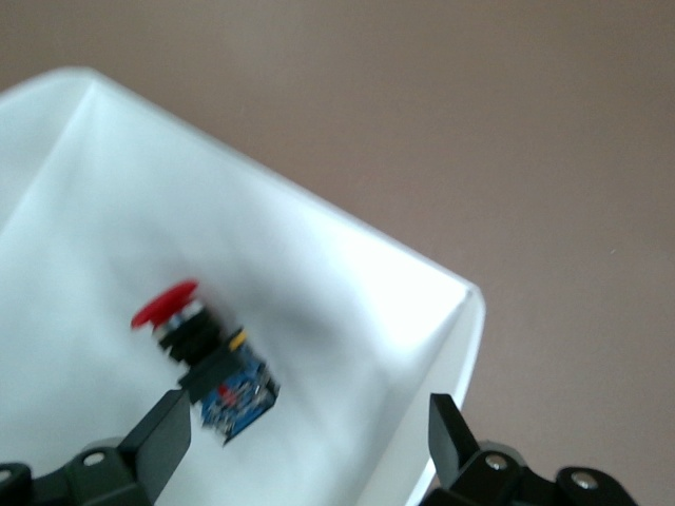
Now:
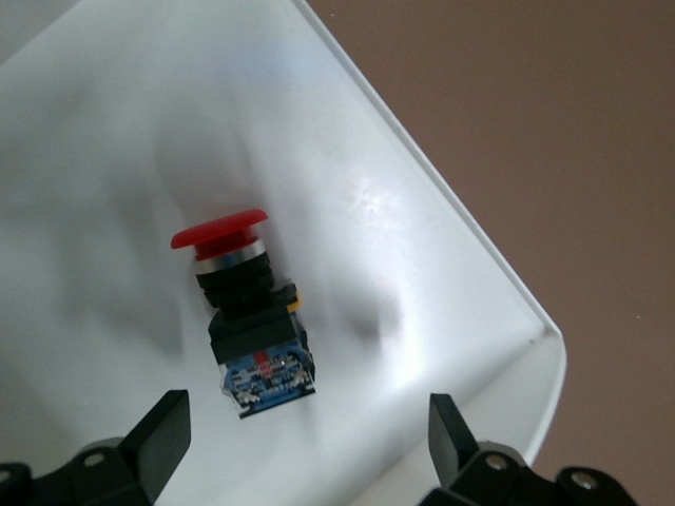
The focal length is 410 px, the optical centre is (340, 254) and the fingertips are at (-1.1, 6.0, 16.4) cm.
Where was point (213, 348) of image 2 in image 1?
[187, 392]
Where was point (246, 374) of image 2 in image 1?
[216, 406]
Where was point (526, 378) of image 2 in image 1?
[459, 337]
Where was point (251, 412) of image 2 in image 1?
[230, 438]
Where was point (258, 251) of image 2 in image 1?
[196, 309]
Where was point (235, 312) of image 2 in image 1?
[194, 360]
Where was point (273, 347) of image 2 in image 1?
[229, 378]
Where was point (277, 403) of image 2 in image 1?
[247, 423]
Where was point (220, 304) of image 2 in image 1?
[182, 357]
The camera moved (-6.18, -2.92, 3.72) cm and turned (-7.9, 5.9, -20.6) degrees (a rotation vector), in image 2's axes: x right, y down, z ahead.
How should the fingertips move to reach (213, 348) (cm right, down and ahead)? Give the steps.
Match in image 1: (187, 392)
Lens distortion: small
With the camera's turn undone = (187, 392) rotated by (7.9, -5.9, 20.6) degrees = (112, 267)
Disparity in x = 112 - 213 = -101 px
Pixels from centre = 112 - 340 = -228 px
Depth = (focal length * move right - pixels from centre * move ahead) / disparity = (410 * (-6.18) - (-228) * 3.72) / (-101) = (-2533.8 - (-848.16)) / (-101) = -1685.64 / (-101) = 16.7 cm
Right of the camera = (x - centre x) * depth / focal length = (213 - 340) * 16.7 / 410 = -5.2 cm
Down from the camera = (y - centre y) * depth / focal length = (348 - 254) * 16.7 / 410 = 3.8 cm
From the fingertips = (right, down, depth) - fingertips = (-5.2, 3.8, 16.7) - (-1.1, 6.0, 16.4) = (-4.1, -2.2, 0.3) cm
Between the fingers? no
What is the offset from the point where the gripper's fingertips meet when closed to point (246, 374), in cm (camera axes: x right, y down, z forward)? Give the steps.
Match in image 1: (216, 406)
Lens distortion: small
With the camera's turn undone = (216, 406) rotated by (7.9, -5.9, 20.6) degrees = (137, 290)
Disparity in x = 137 - 246 = -109 px
Pixels from centre = 137 - 340 = -203 px
Depth = (focal length * move right - pixels from centre * move ahead) / disparity = (410 * (-6.18) - (-203) * 3.72) / (-109) = (-2533.8 - (-755.16)) / (-109) = -1778.64 / (-109) = 16.3 cm
Right of the camera = (x - centre x) * depth / focal length = (246 - 340) * 16.3 / 410 = -3.7 cm
Down from the camera = (y - centre y) * depth / focal length = (374 - 254) * 16.3 / 410 = 4.8 cm
From the fingertips = (right, down, depth) - fingertips = (-3.7, 4.8, 16.3) - (-1.1, 6.0, 16.4) = (-2.6, -1.2, -0.1) cm
Between the fingers? maybe
